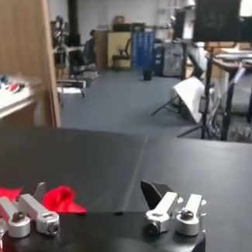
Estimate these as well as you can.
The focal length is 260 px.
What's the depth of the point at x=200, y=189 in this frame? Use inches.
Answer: 14.9 in
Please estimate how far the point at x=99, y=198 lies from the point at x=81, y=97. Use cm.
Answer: 401.2 cm
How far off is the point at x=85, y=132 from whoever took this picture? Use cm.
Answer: 58.4 cm
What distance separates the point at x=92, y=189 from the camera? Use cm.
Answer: 37.3 cm
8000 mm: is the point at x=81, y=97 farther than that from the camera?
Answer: no
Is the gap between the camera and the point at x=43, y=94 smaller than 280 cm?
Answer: yes
